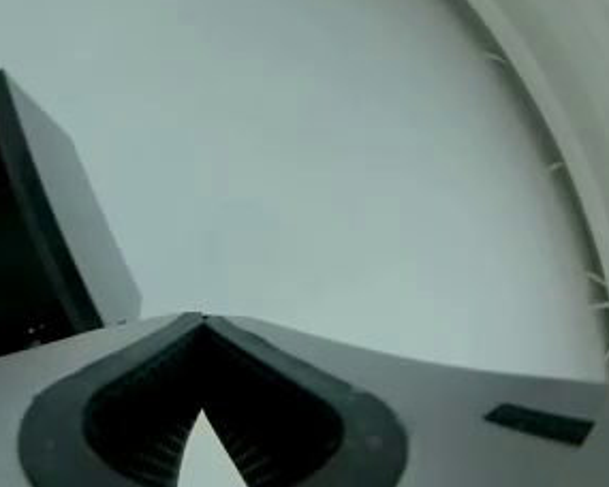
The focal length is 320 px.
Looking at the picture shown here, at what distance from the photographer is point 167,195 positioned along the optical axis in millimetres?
817

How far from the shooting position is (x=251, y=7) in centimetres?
89.3

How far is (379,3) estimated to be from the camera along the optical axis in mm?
1115

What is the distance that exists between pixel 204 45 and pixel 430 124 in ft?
2.848

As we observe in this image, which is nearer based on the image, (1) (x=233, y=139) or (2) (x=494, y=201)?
(1) (x=233, y=139)

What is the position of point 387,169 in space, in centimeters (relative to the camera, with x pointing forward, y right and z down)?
(109.7, 28.4, -23.6)

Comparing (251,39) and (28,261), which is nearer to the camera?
(28,261)

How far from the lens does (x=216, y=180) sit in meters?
0.870

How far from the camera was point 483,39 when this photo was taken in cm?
137.3

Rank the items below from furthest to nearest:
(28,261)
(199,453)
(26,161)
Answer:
1. (199,453)
2. (28,261)
3. (26,161)

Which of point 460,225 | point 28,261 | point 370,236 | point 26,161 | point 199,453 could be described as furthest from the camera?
point 460,225

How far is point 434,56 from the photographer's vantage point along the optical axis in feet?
3.993

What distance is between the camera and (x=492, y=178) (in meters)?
1.318

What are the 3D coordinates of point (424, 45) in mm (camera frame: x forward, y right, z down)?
(1195, 538, -763)

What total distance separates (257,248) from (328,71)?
2.074ft

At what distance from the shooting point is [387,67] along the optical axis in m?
1.112

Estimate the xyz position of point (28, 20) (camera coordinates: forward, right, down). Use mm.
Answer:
(565, -793, -648)

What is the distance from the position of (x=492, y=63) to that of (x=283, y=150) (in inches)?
47.61

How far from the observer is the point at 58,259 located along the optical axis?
0.893 ft

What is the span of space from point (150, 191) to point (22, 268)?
0.408 metres

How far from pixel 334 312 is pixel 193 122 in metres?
0.703

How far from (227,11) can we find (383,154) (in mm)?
712

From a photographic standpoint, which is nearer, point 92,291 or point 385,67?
point 92,291
